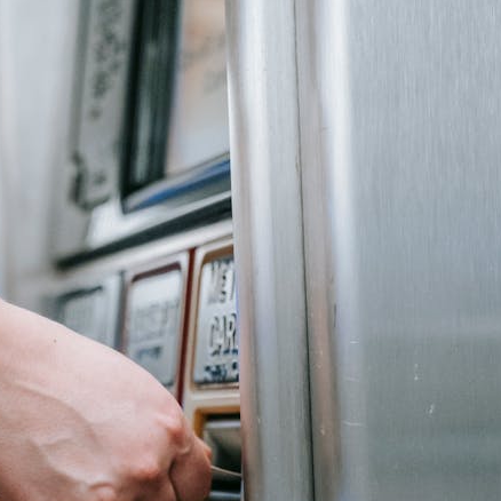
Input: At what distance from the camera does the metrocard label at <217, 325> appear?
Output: It's roughly 41.5 inches from the lens.
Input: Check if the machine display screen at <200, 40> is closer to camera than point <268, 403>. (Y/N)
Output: N
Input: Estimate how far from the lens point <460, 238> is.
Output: Around 37.1 inches.
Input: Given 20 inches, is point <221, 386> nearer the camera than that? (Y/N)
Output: N
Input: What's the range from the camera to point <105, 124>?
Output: The depth is 48.6 inches.
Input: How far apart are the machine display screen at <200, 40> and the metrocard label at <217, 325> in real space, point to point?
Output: Just about 8.1 inches.
